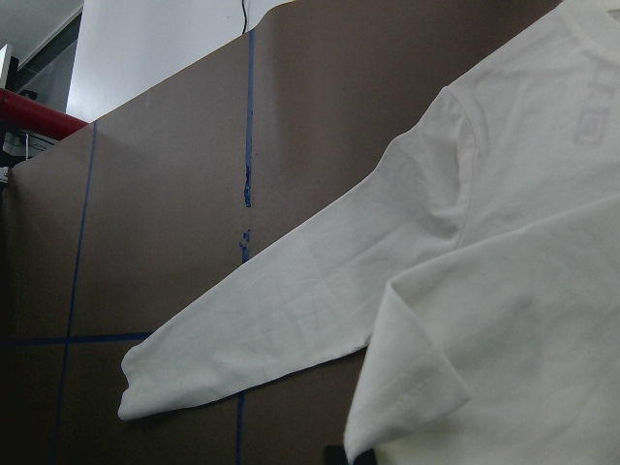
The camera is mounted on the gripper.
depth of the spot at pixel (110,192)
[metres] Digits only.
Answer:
0.743
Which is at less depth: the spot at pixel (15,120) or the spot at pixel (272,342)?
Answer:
spot at pixel (272,342)
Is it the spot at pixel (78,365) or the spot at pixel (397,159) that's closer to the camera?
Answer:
spot at pixel (397,159)
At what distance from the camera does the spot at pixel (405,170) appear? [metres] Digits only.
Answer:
0.417
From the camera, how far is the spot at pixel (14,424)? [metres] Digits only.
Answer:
0.779
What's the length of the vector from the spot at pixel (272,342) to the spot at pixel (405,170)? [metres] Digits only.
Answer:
0.222
